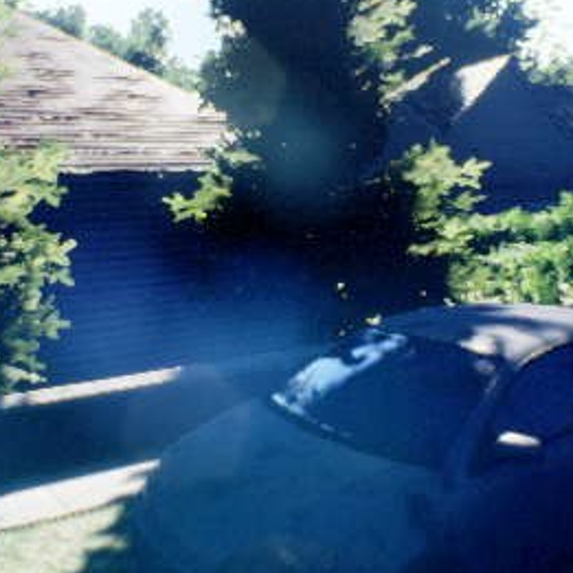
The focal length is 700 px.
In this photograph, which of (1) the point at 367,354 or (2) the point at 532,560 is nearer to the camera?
(2) the point at 532,560

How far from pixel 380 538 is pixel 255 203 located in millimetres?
7954

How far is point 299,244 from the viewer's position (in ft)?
35.1

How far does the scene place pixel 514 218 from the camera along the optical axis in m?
28.0

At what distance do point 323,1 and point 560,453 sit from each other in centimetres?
720

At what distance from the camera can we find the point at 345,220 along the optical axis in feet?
33.6

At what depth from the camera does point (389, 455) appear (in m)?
4.20

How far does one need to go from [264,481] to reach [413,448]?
0.88 meters

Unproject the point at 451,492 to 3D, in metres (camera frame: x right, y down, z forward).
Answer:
(0.86, 1.09, 3.99)

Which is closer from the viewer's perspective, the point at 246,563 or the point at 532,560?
the point at 246,563

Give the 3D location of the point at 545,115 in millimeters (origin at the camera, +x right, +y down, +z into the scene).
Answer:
(15426, -10570, 43643)

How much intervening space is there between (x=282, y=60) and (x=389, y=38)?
53124mm

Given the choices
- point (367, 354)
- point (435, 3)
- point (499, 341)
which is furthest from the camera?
point (435, 3)

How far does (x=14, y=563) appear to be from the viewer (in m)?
5.09

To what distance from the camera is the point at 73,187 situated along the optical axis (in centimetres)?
1120

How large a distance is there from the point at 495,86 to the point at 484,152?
399 centimetres

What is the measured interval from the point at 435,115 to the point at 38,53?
2983 cm

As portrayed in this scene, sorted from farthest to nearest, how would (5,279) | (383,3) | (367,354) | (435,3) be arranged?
(435,3), (383,3), (5,279), (367,354)

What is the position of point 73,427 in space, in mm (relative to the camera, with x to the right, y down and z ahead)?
(-2261, 1447, 7311)

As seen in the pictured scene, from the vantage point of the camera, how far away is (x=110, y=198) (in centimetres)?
1158

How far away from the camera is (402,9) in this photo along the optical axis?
36.1 ft

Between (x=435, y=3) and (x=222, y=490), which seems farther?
(x=435, y=3)

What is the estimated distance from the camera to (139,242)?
39.1 feet
